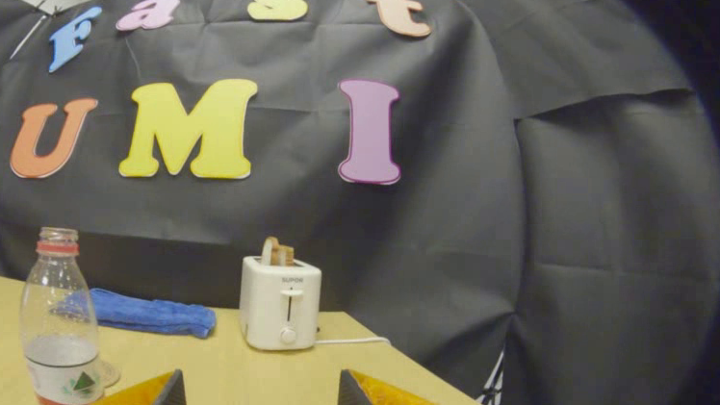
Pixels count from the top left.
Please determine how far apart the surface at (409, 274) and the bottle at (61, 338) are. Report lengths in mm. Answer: 659 millimetres
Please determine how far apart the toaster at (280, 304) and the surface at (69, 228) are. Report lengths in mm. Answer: 598 millimetres
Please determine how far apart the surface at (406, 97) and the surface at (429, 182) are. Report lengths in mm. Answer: 251 millimetres
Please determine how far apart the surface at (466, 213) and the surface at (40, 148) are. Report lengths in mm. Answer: 1176 millimetres
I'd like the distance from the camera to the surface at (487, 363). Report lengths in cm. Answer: 69.5 centimetres
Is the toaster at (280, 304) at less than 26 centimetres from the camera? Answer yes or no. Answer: No
